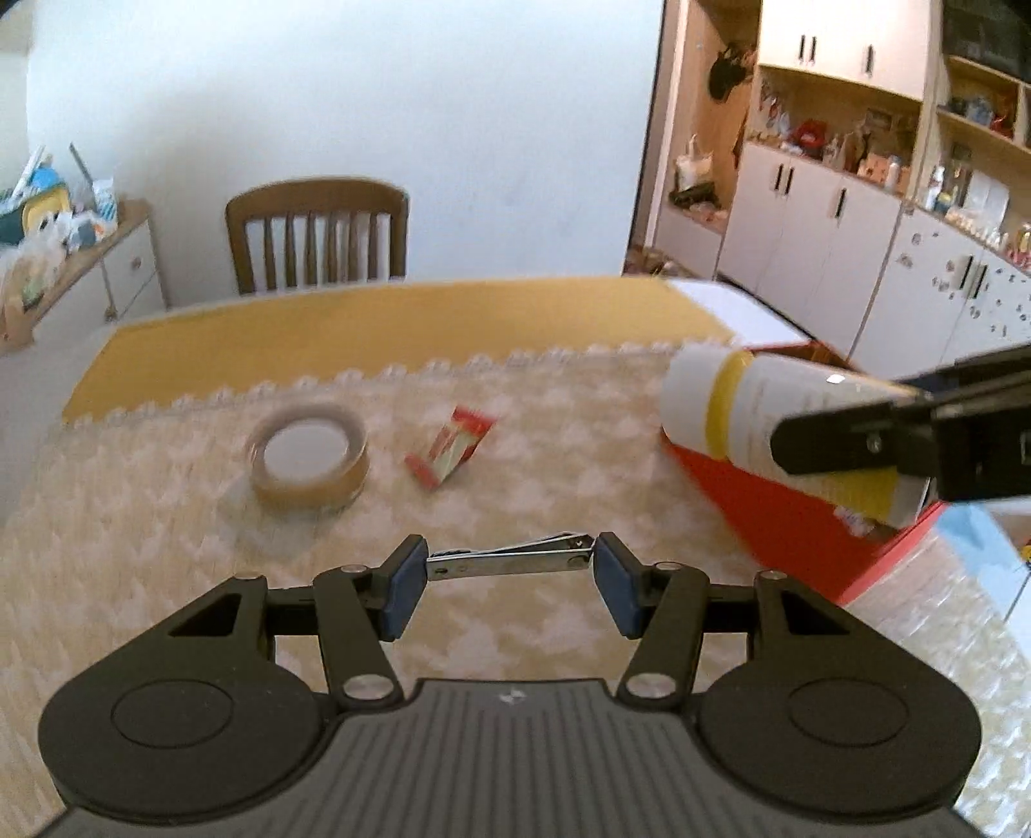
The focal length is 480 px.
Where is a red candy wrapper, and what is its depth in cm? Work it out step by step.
Location: (459, 438)
Endpoints: (416, 477), (482, 414)
Span in pixels = √((482 - 416)² + (477 - 414)²) = 91 px
Physical span ≈ 5.5 cm
Distance = focal length × physical span / span in pixels = 480 × 5.5 / 91 = 29.0 cm
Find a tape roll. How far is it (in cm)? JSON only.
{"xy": [306, 452], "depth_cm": 26.3}
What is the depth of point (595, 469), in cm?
30.2
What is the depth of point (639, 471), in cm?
30.5
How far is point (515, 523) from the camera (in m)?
0.264
